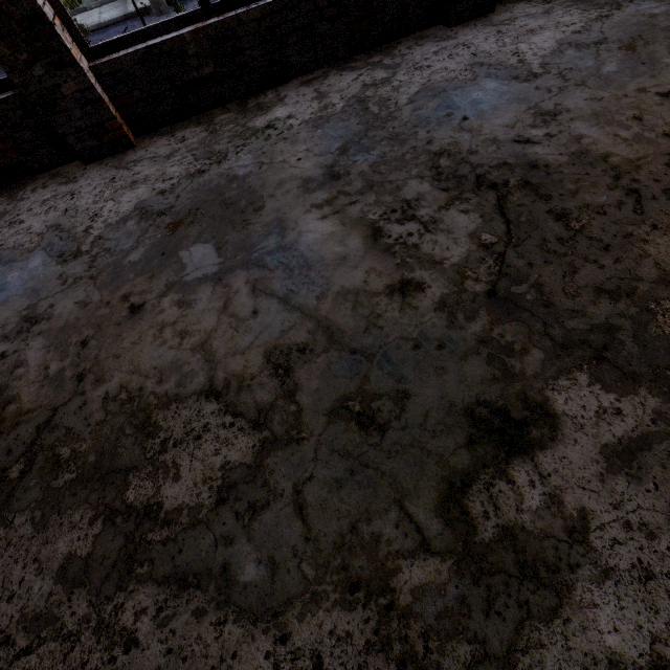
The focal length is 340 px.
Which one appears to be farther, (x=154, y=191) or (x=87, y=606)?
(x=154, y=191)

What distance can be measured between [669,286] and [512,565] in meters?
1.74

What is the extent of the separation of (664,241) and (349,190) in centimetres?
210

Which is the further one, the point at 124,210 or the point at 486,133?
the point at 124,210

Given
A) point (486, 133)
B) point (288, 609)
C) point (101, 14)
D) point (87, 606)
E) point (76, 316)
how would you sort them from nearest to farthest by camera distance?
point (288, 609)
point (87, 606)
point (76, 316)
point (486, 133)
point (101, 14)

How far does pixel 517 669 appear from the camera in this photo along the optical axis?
121 centimetres

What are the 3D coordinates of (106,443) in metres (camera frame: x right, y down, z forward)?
(-1.33, 0.63, 1.95)

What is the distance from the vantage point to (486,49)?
357 cm

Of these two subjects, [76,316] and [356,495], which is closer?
[356,495]

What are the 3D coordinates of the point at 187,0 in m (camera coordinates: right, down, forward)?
(-4.83, -10.99, 11.01)

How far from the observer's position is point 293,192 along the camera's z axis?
2.87m

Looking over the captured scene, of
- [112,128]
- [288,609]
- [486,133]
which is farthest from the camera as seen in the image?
[112,128]

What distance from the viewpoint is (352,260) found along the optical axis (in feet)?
7.73

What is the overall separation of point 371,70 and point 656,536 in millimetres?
4572

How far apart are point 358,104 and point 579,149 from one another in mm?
2076

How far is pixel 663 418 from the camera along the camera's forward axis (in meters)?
1.54

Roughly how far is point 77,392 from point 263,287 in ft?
4.49

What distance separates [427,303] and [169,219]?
2.38 metres

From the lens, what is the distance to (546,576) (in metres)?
1.33

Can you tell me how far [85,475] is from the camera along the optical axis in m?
1.86

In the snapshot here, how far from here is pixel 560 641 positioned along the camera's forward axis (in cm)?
123

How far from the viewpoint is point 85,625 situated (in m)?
1.50

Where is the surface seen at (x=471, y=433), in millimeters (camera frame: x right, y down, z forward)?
(670, 485, 1643)
